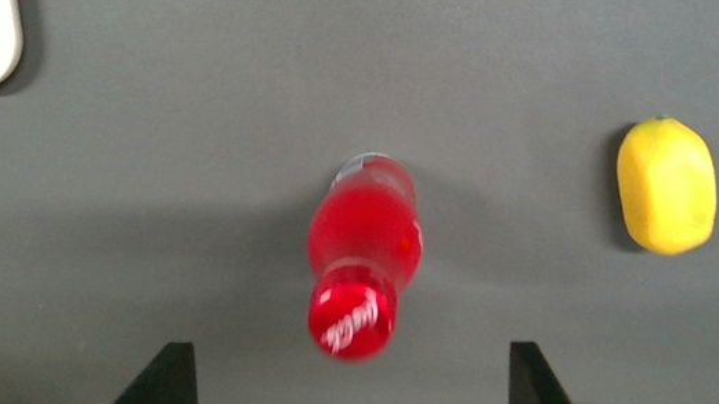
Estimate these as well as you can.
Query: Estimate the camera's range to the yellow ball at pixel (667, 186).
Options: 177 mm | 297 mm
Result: 297 mm
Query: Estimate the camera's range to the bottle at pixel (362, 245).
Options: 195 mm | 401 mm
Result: 195 mm
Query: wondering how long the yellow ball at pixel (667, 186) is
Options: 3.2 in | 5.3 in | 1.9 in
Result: 3.2 in
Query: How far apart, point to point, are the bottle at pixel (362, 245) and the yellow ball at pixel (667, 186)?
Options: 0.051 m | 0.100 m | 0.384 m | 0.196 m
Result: 0.196 m
